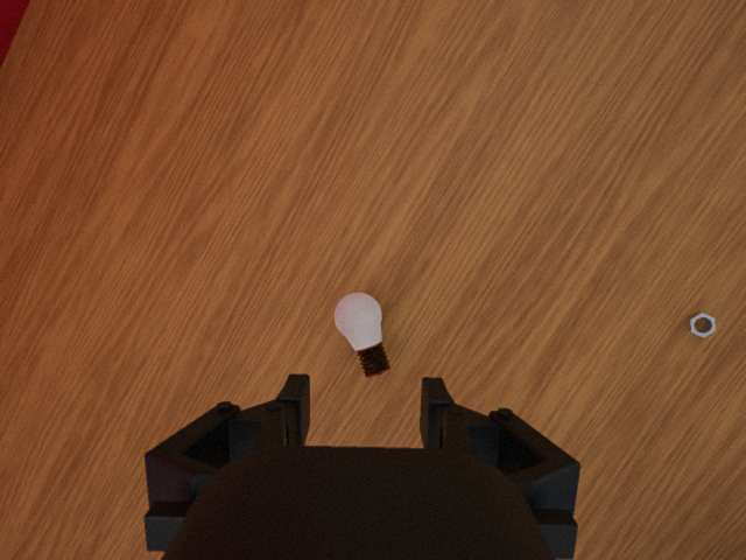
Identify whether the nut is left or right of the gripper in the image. Right.
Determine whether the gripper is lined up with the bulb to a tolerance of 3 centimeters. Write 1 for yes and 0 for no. 1
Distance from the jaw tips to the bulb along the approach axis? 4.2 centimeters.
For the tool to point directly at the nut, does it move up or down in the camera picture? Up.
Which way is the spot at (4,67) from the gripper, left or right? Left.
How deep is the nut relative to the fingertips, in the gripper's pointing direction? 3.4 centimeters.
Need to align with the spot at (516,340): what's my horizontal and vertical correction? Right: 7.3 centimeters and up: 0.7 centimeters.
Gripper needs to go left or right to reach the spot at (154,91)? Left.
